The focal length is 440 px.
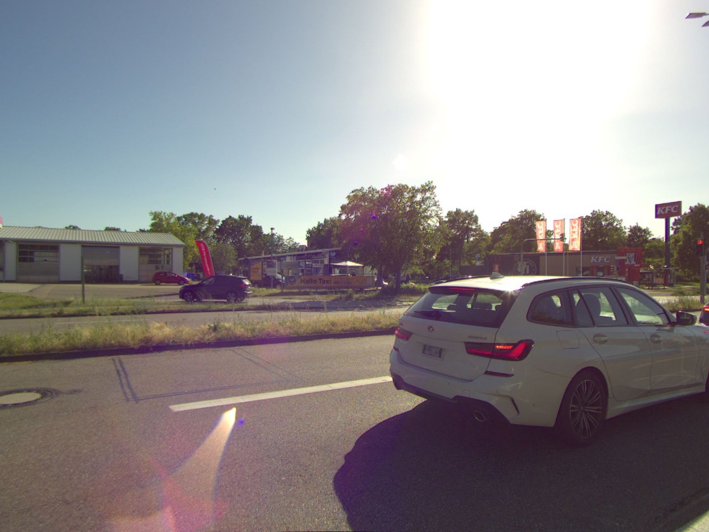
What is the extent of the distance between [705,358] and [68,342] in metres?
9.24

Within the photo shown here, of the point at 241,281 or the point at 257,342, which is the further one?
the point at 241,281

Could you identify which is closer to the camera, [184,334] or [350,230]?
[184,334]

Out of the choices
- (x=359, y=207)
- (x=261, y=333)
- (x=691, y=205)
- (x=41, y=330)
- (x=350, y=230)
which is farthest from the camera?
(x=691, y=205)

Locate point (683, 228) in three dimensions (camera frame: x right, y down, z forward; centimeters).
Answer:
(4517, -489, 6231)

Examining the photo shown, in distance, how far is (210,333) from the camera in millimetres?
8619

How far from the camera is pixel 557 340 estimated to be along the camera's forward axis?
385 centimetres

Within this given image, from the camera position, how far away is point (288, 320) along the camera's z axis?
32.5 feet

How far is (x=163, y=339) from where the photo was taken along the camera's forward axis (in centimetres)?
801

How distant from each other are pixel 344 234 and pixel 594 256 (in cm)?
5912

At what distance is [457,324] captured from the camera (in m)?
3.85

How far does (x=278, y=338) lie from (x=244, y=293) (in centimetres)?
1362

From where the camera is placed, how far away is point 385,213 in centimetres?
3175

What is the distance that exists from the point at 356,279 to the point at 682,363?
3265 cm

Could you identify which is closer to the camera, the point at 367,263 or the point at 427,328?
the point at 427,328

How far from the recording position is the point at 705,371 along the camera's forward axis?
5407mm

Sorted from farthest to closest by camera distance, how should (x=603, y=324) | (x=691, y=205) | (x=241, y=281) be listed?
(x=691, y=205)
(x=241, y=281)
(x=603, y=324)

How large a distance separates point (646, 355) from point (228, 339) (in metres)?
6.78

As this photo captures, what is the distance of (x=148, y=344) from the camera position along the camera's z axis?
7.76 meters

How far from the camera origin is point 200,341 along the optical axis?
325 inches

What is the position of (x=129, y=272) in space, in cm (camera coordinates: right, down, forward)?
(-2701, 74, 5108)

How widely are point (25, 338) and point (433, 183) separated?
29699 mm

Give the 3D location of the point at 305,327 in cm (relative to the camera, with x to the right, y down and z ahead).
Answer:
(-111, 132, 974)
